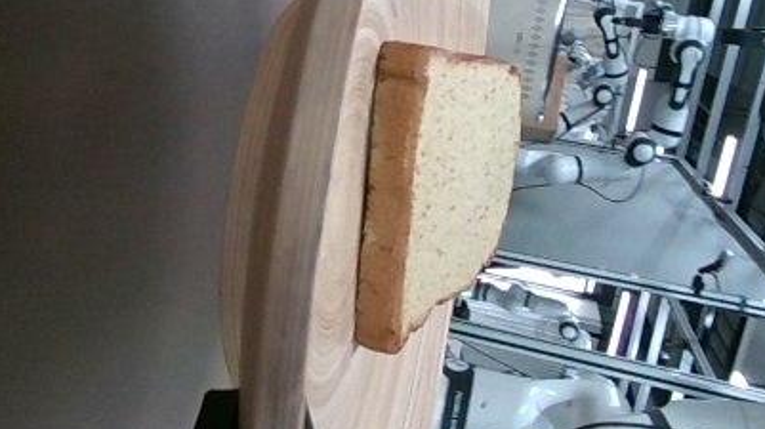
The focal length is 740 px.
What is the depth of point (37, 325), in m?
0.23
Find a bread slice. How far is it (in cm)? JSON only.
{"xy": [445, 113], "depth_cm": 19.9}
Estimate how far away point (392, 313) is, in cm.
19.7
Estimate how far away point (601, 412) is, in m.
1.08
